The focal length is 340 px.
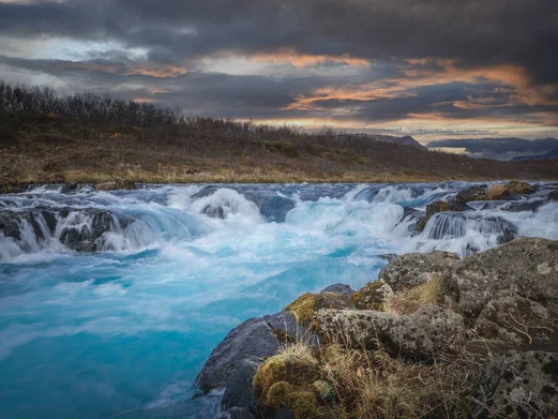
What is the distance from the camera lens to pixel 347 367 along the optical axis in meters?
3.13

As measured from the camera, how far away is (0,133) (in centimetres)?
4598

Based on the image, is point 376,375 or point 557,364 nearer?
point 557,364

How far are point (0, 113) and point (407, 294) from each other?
256 feet

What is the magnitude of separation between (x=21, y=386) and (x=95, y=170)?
32269 millimetres

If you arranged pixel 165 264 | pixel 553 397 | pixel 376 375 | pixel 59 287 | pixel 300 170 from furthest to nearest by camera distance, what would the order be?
pixel 300 170 > pixel 165 264 > pixel 59 287 > pixel 376 375 > pixel 553 397

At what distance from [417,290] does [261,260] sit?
28.0 feet

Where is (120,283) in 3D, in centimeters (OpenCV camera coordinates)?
(-474, 222, 1042)

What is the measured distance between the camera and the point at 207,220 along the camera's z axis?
1905 centimetres

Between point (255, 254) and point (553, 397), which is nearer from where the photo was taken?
point (553, 397)

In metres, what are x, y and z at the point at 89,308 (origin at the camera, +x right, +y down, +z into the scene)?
(-4.74, 2.47, 8.73)

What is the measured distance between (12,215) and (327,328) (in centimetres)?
1391

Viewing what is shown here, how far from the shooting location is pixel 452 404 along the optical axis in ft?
8.35

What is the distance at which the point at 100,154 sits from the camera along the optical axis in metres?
39.5

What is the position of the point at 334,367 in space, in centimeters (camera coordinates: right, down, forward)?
(52, 146, 316)

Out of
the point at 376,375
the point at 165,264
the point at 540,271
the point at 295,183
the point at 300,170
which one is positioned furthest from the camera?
the point at 300,170

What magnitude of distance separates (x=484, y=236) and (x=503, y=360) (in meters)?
10.4

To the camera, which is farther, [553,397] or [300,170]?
[300,170]

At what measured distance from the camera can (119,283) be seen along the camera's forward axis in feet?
34.2

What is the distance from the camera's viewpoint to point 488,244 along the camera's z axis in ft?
35.7

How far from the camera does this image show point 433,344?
11.2 feet

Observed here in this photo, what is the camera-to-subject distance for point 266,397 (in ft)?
10.4

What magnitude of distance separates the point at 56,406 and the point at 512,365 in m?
5.69
